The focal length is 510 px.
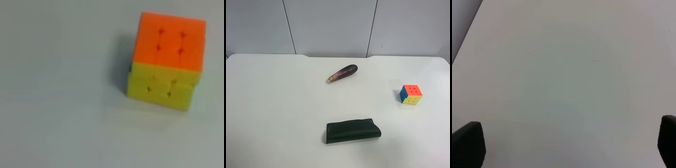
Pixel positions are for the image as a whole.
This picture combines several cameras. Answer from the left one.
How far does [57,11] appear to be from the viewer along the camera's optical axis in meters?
0.484

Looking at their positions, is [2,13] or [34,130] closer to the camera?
[34,130]

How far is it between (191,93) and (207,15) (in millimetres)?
110

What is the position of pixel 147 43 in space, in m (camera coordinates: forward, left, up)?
(0.396, -0.027, 0.031)

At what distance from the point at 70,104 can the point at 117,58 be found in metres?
0.061

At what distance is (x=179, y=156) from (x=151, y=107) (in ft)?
0.161

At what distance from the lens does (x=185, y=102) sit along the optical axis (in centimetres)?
41.2

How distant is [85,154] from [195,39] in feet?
0.402

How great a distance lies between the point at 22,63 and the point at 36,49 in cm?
1.9

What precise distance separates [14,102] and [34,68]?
0.038 meters

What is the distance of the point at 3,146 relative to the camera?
15.93 inches

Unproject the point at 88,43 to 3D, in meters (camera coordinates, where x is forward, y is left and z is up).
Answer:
(0.462, 0.021, 0.037)

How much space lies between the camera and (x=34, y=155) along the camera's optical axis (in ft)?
1.312

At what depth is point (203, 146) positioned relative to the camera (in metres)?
0.404

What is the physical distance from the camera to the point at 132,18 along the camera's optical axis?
1.569ft

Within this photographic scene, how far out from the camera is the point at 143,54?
0.390 metres

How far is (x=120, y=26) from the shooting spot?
47.3 cm

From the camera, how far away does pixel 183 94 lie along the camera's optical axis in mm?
403

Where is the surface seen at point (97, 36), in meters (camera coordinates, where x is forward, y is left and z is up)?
(0.466, 0.014, 0.043)
